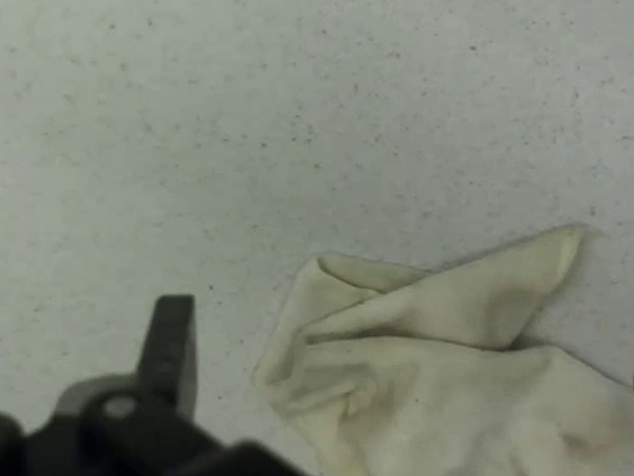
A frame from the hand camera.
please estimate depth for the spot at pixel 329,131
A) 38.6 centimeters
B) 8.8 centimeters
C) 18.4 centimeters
A)

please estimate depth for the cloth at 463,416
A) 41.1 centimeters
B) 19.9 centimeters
A)

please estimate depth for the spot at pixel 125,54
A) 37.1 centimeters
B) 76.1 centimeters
A)

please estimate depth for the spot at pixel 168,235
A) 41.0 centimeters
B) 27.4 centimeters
A)

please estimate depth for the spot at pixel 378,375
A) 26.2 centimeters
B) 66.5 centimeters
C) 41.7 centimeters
C)

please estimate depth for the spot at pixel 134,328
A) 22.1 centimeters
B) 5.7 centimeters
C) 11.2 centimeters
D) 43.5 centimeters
D)

